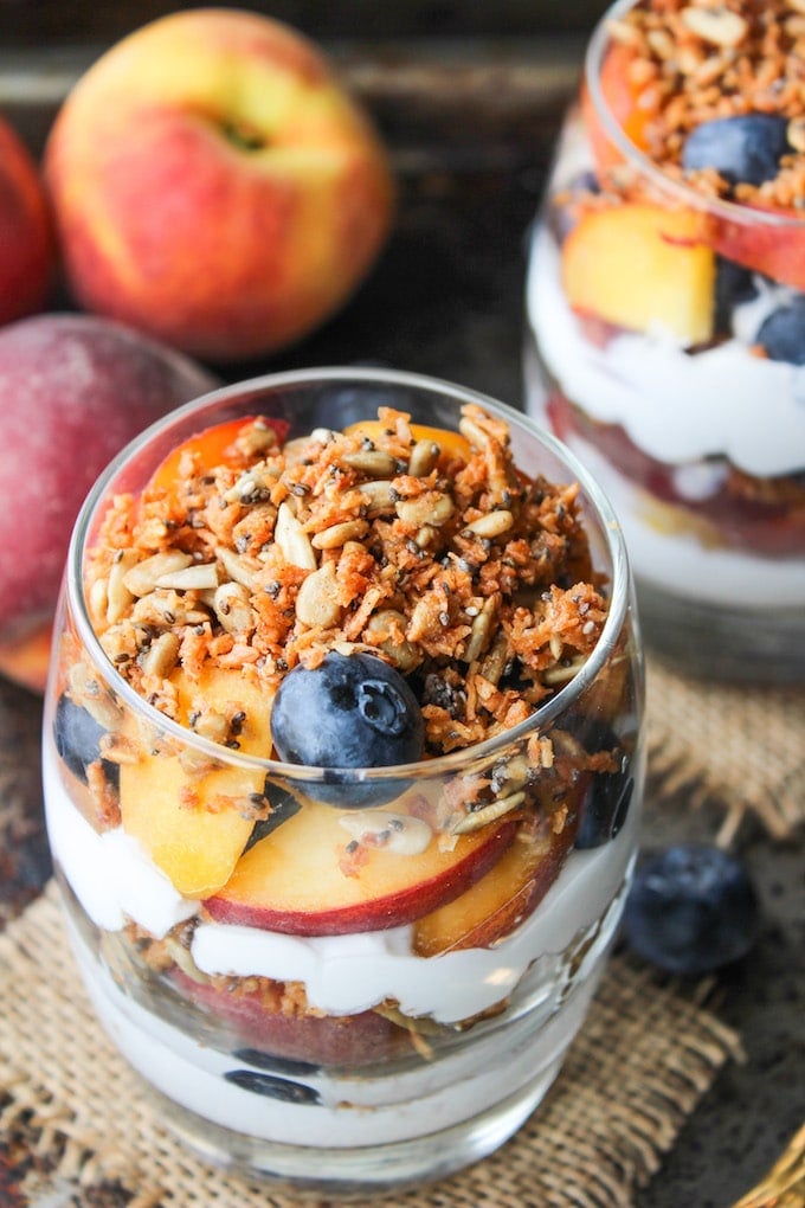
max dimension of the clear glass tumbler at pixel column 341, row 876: 4.1 inches
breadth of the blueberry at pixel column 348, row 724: 0.7 inches
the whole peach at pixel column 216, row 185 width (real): 2.8 inches
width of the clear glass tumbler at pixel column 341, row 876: 2.9 inches
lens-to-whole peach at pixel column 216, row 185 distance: 18.5 inches
